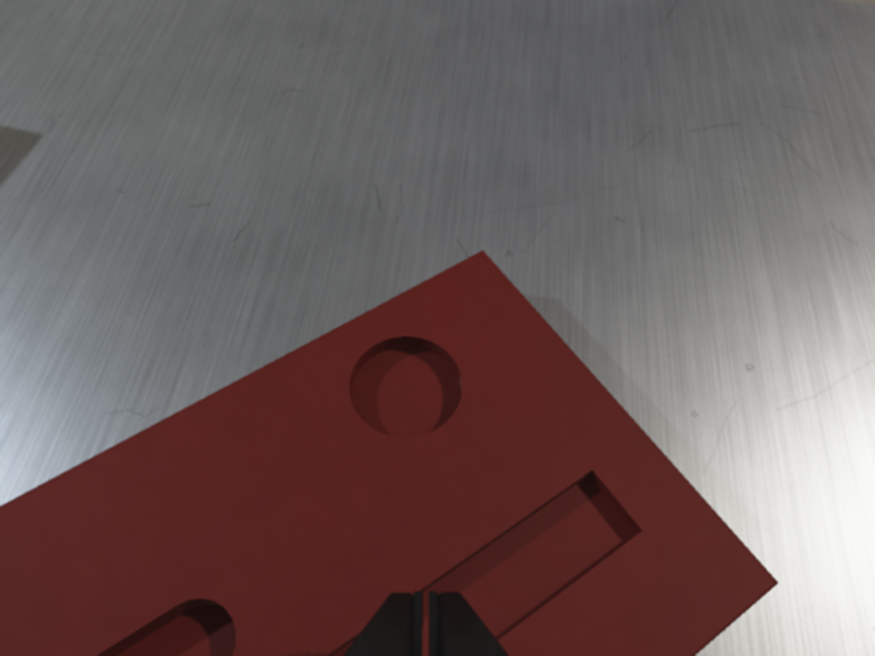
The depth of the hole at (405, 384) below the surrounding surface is 0.2 inches.
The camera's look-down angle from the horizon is 58°.
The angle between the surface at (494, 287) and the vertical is 90°.
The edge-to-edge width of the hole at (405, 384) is 1.2 inches.
